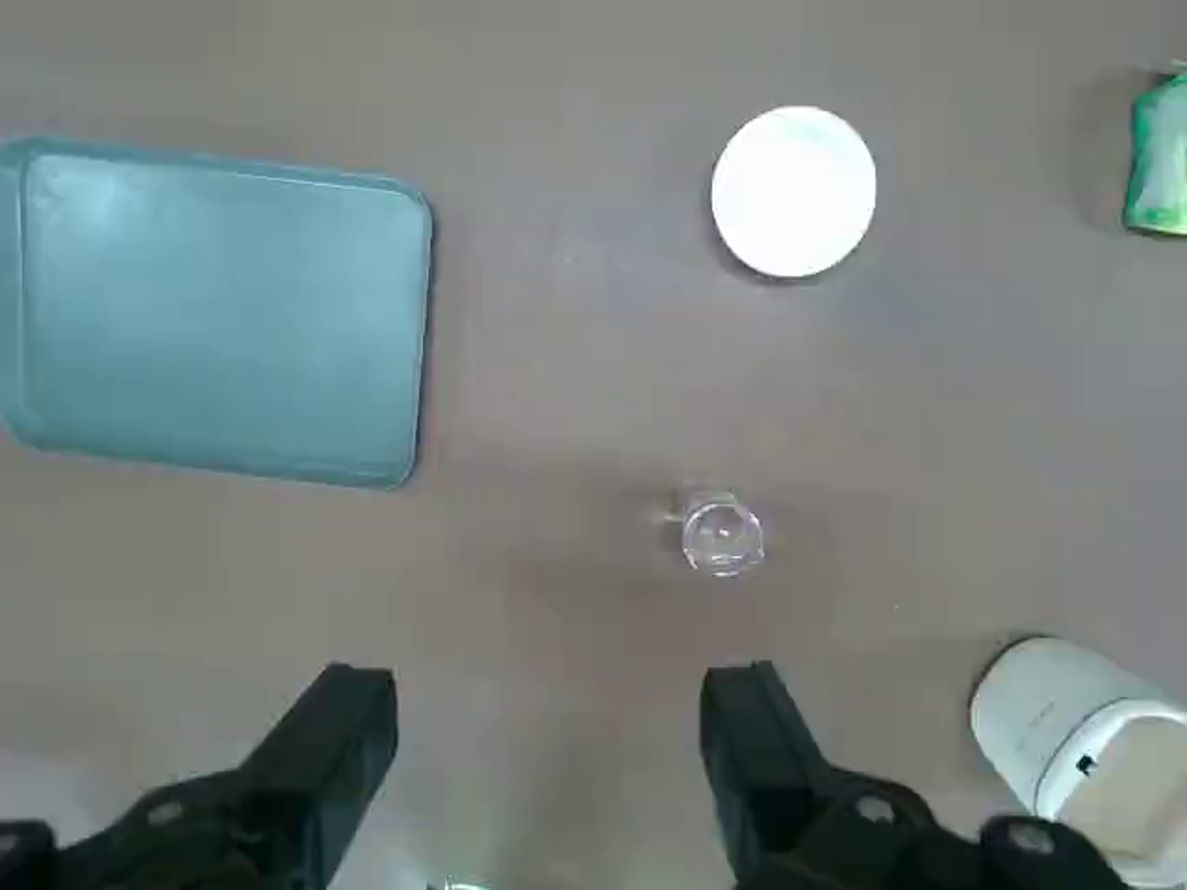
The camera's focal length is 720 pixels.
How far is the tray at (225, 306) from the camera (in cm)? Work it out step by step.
Physical span ≈ 25.6 cm
Edge pixels: (190, 467), (225, 157)
Span in pixels = √((225 - 190)² + (467 - 157)²) = 312 px
Distance = focal length × physical span / span in pixels = 720 × 25.6 / 312 = 59.1 cm
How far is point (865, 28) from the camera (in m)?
0.540
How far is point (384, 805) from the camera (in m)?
0.664
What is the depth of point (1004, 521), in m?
0.604
